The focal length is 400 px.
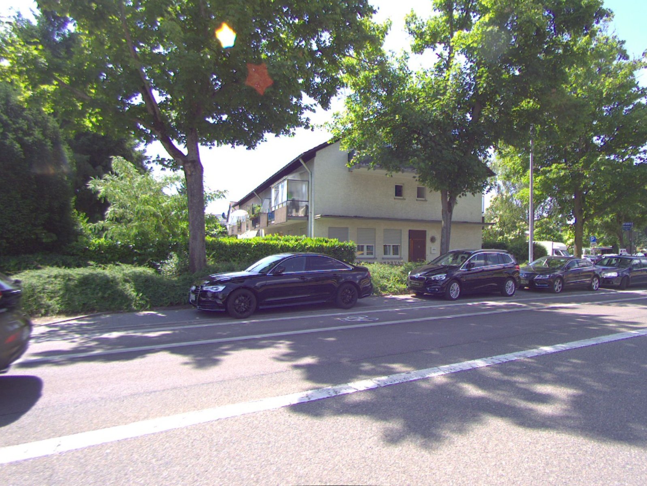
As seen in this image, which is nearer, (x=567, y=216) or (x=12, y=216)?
(x=12, y=216)

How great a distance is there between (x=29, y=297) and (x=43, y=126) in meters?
12.9

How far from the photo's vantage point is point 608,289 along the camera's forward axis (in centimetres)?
1543

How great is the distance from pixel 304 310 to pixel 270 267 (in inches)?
54.0

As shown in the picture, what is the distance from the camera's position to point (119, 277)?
10811 mm

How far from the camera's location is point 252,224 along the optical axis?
32821mm

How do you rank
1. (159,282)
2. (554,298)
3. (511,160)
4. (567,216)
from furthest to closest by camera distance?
(567,216) → (511,160) → (554,298) → (159,282)

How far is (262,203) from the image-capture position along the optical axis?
104ft

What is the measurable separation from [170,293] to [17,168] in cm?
619

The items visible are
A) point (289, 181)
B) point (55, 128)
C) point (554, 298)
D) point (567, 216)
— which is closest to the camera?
point (554, 298)

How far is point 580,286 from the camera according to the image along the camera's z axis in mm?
16834

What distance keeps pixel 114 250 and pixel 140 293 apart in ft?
15.1

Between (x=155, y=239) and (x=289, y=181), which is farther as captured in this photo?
(x=289, y=181)

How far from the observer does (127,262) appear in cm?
1418

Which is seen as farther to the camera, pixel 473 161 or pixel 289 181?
pixel 289 181

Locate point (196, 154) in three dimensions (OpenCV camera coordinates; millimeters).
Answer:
(-3800, -2527, 12120)

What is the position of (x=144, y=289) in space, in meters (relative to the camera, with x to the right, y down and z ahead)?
(-4.69, 1.18, 10.63)

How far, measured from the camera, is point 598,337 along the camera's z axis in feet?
20.8

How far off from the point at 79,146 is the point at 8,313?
26.2m

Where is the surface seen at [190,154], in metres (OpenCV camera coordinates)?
(-3.93, -2.52, 12.01)

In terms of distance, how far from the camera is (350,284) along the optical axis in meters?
10.8

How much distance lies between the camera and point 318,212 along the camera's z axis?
2159 cm

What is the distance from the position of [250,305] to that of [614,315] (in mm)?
8302
